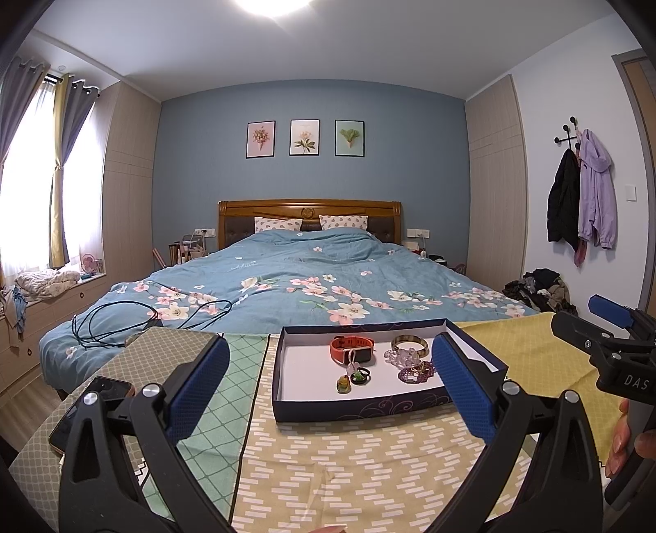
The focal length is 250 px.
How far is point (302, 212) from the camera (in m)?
2.363
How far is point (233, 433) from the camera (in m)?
0.201
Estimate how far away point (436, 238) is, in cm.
256.7
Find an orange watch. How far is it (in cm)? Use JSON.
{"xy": [349, 350], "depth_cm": 34.2}
